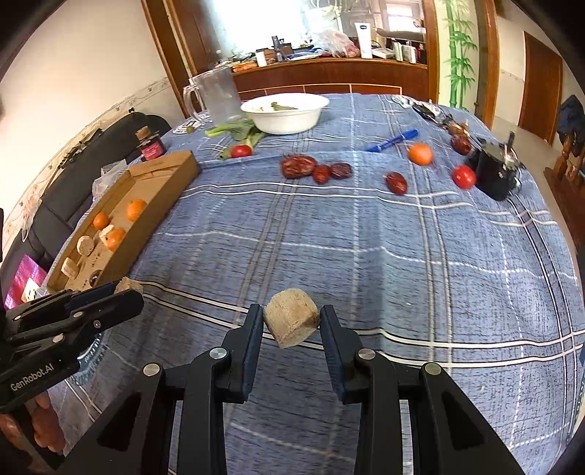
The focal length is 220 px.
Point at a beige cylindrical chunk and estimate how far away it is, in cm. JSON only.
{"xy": [292, 325], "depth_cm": 10.4}
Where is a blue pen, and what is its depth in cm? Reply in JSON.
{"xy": [393, 140], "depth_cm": 27.9}
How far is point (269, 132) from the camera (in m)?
0.343
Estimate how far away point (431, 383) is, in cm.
5.5
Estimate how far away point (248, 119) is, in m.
0.401
